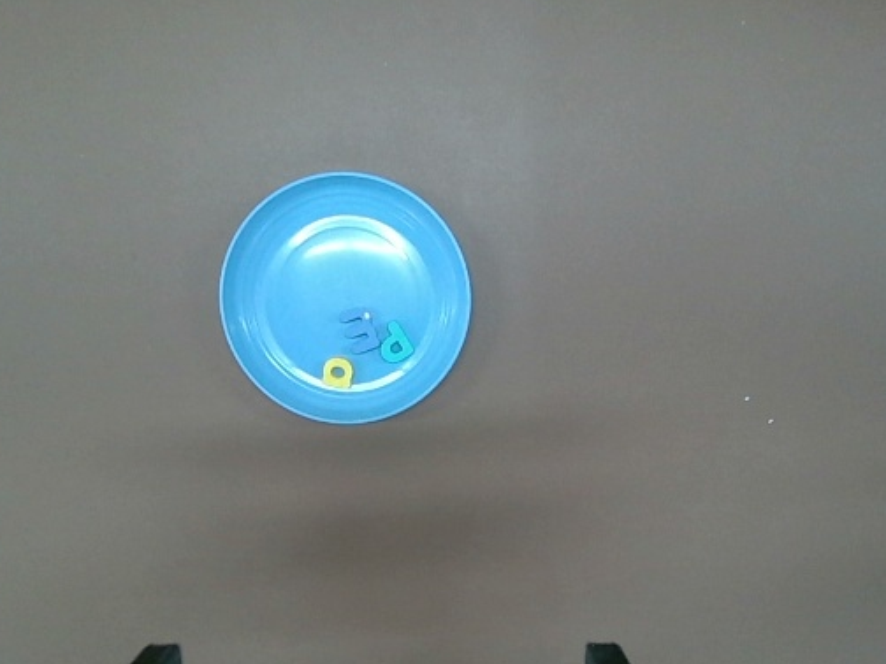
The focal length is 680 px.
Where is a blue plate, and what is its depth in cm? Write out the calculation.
Location: (343, 274)
Edge pixels: (220, 297), (470, 297)
Apparent size = 470 - 220 = 250 px
Real size: about 19.8 cm
Depth = focal length * real size / apparent size = 680 * 19.8 / 250 = 53.9 cm
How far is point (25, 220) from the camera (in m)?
0.539
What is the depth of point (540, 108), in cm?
54.1
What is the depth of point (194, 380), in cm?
56.8
